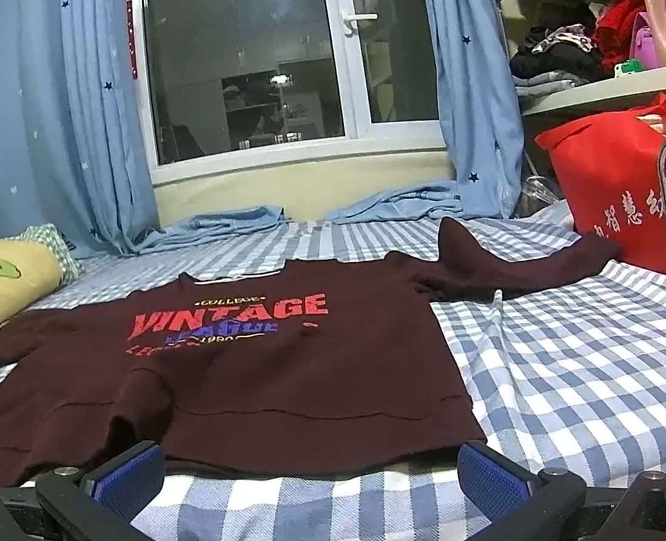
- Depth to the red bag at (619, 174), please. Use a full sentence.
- From the lens, the red bag at (619, 174) is about 605 millimetres away.
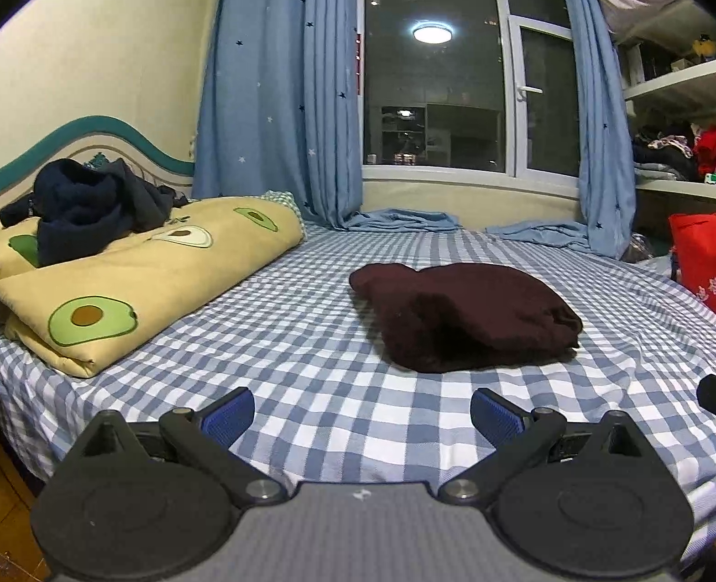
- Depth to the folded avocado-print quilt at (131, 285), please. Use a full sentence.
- From the lens, the folded avocado-print quilt at (131, 285) is about 447 millimetres away.
